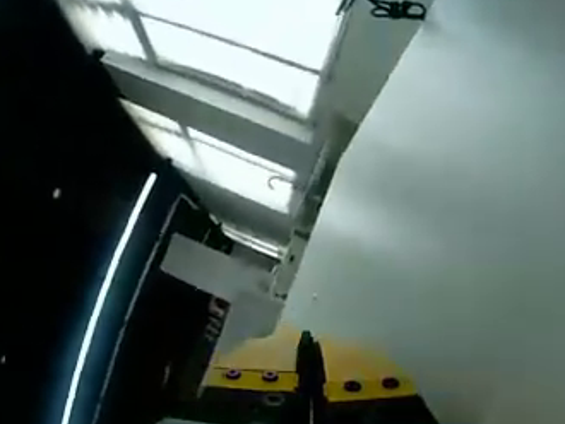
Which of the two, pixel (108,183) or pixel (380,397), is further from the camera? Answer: As for pixel (108,183) and pixel (380,397), the farther away is pixel (108,183).
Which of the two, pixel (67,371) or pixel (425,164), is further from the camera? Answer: As for pixel (67,371) and pixel (425,164), the farther away is pixel (67,371).
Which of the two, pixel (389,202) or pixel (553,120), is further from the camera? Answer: As for pixel (389,202) and pixel (553,120), the farther away is pixel (389,202).
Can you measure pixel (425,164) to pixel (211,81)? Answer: The actual distance between pixel (425,164) and pixel (211,81) is close to 2.155m.
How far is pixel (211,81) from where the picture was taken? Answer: Pixel (211,81) appears at a camera distance of 2.184m.
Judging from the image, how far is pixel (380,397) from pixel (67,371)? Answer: The estimated distance from pixel (67,371) to pixel (380,397) is 4.553m.
